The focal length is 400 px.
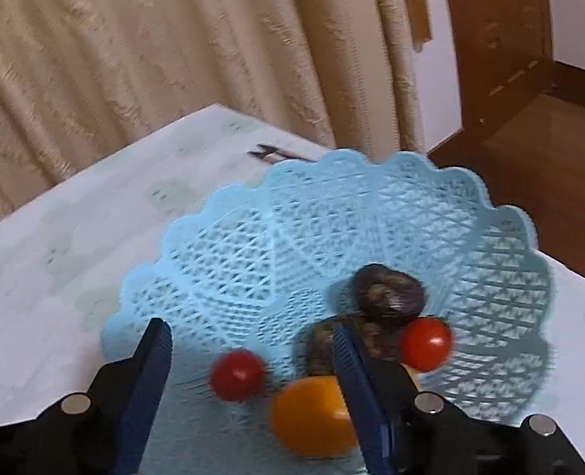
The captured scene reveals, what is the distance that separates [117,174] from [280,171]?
0.299m

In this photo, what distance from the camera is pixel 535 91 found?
5.704 feet

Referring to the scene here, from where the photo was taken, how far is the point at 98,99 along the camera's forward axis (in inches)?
24.76

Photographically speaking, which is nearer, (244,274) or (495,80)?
(244,274)

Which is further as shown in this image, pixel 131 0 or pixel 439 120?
pixel 439 120

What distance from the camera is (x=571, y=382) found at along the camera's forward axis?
0.153 m

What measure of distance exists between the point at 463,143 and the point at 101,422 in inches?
65.44

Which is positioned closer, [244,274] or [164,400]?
[164,400]

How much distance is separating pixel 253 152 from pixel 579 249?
1.232m

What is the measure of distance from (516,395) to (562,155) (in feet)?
5.860

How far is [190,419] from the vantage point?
0.168m

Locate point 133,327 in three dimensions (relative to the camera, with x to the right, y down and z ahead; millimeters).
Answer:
(-84, 49, 196)

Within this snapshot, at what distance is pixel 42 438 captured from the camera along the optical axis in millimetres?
58

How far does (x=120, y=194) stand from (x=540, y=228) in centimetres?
133.0

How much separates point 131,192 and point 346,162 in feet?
0.892

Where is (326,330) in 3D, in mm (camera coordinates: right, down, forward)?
(17, 46, 191)

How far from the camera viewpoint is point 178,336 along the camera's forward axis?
0.701 feet

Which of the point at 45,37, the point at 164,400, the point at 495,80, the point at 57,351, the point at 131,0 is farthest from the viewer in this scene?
the point at 495,80

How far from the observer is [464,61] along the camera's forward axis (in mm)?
1301

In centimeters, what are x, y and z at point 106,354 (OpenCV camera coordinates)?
(-8.9, 5.8, 17.2)

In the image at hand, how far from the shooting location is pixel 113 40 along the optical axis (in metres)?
0.555

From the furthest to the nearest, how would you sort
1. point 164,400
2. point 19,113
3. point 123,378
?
point 19,113 → point 164,400 → point 123,378

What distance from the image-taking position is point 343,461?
5.90 inches
